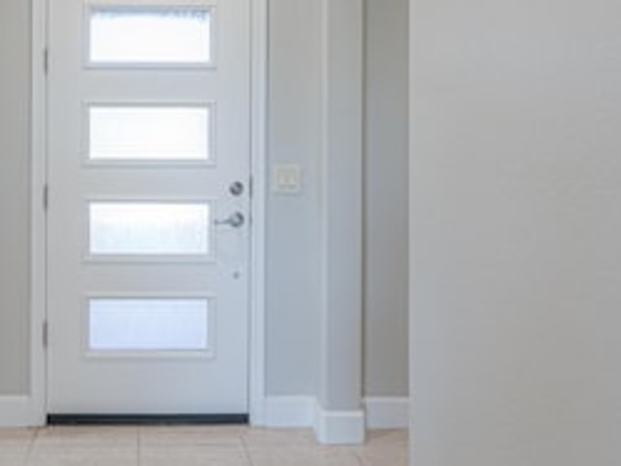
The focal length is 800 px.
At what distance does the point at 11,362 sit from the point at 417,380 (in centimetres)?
190

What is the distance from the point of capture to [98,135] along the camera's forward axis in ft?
10.9

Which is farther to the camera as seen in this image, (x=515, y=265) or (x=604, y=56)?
(x=515, y=265)

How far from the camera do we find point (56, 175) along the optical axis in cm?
331

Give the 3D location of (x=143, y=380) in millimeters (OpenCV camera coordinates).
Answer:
(-735, 635, 3485)

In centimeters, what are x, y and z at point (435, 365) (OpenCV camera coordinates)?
(30, 33, 213)

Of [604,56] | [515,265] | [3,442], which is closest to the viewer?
[604,56]

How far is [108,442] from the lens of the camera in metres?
3.27

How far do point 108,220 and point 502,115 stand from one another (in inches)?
82.8

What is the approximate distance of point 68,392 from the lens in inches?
134

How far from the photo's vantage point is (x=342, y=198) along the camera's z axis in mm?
3355

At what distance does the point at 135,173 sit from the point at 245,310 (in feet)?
2.50

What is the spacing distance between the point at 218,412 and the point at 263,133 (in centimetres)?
123

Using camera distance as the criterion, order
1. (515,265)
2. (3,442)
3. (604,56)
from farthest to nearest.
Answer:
1. (3,442)
2. (515,265)
3. (604,56)

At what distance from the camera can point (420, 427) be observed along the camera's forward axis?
2251mm

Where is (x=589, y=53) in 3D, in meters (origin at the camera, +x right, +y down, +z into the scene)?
(0.46, -0.31, 1.40)

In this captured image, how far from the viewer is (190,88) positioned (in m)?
3.36

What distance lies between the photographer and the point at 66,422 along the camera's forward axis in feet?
11.2

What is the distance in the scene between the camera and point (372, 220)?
3.51 m

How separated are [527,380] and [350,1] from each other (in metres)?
2.03

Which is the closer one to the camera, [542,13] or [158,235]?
[542,13]

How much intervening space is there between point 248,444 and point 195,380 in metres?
0.37
